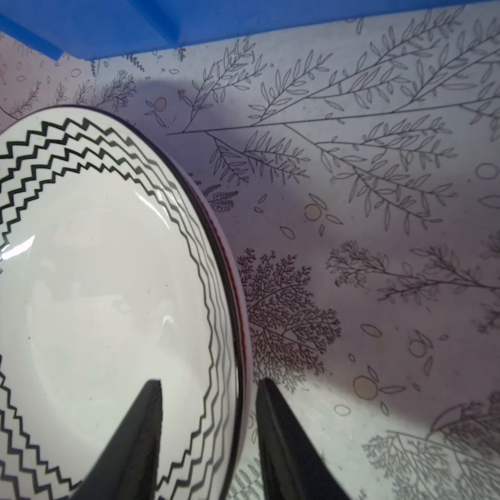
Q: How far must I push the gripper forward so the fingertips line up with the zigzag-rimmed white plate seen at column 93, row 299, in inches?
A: Along the tool axis, the zigzag-rimmed white plate seen at column 93, row 299 sits beyond the tool tip by 3.1 inches.
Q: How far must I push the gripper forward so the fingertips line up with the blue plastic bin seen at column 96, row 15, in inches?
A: Along the tool axis, the blue plastic bin seen at column 96, row 15 sits beyond the tool tip by 4.6 inches.
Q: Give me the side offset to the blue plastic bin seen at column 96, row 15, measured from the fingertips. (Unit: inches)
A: The lateral shift required before the jaws line up with the blue plastic bin seen at column 96, row 15 is 2.1 inches left.
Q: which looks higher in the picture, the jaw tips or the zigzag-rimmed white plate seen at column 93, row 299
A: The zigzag-rimmed white plate seen at column 93, row 299 is higher in the picture.
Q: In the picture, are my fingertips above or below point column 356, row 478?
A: In the picture, the fingertips are above point column 356, row 478.
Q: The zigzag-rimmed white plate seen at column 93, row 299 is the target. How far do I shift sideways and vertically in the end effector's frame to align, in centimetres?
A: Aligning the claw with the zigzag-rimmed white plate seen at column 93, row 299 in the gripper frame takes 6.7 centimetres left and 2.6 centimetres down.
